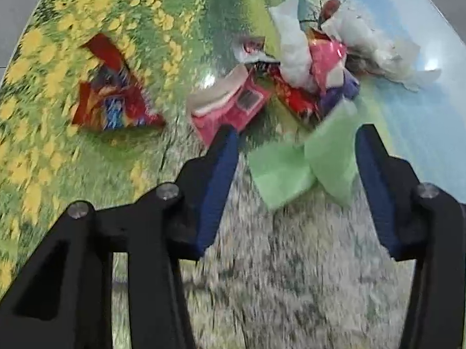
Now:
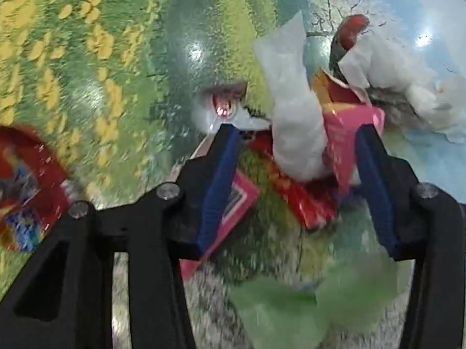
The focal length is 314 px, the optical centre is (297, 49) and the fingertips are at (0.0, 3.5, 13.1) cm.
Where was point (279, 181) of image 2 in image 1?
[283, 93]
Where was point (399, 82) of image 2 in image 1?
[364, 44]
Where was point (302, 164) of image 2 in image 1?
[296, 70]
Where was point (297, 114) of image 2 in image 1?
[292, 40]
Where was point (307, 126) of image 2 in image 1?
[298, 46]
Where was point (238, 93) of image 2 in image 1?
[259, 45]
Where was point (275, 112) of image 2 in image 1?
[281, 42]
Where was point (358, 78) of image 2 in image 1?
[332, 32]
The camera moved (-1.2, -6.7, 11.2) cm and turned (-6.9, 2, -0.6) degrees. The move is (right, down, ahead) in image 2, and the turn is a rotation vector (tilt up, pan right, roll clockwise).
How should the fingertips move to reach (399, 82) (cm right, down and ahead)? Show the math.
Same point in image 1: (364, 44)
Lens distortion: small
With the camera's turn undone = (364, 44) rotated by (6.9, -2, 0.6) degrees = (353, 7)
Parallax in y = 7 - 82 = -75 px
Pixels from centre = 7 - 49 = -42 px
Depth = (focal length × move down - pixels from centre × move ahead) / parallax = (314 × (-6.7) - (-42) × 11.2) / (-75) = (-2103.8 - (-470.4)) / (-75) = -1633.4 / (-75) = 21.8 cm
Right of the camera ≈ 7.3 cm
Down from the camera ≈ 2.4 cm
Offset = (right, down, depth) - fingertips = (7.3, 2.4, 21.8) - (0.0, 3.5, 13.1) = (7.3, -1.1, 8.7) cm
If I closed now, would that point be between the fingertips? no
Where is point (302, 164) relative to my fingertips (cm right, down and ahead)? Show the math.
Same point in image 1: (296, 70)
Lens distortion: small
With the camera's turn undone = (296, 70) rotated by (6.9, -2, 0.6) degrees = (285, 32)
Parallax in y = 32 - 164 = -132 px
Pixels from centre = 32 - 49 = -17 px
Depth = (focal length × move down - pixels from centre × move ahead) / parallax = (314 × (-6.7) - (-17) × 11.2) / (-132) = (-2103.8 - (-190.4)) / (-132) = -1913.4 / (-132) = 14.5 cm
Right of the camera ≈ 0.2 cm
Down from the camera ≈ 5.6 cm
Offset = (right, down, depth) - fingertips = (0.2, 5.6, 14.5) - (0.0, 3.5, 13.1) = (0.2, 2.1, 1.4) cm
If I closed now, would that point be between the fingertips? no
